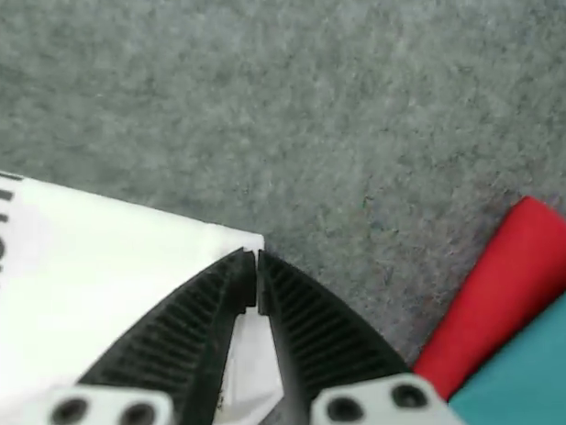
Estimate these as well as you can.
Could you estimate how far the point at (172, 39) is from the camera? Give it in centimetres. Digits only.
13
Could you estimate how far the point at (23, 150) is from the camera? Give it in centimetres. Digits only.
13
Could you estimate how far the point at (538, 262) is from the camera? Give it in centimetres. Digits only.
14
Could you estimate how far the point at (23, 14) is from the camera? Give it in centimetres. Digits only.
12
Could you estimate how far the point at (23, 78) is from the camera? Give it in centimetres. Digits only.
13
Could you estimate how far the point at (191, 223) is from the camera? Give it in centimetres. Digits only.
14
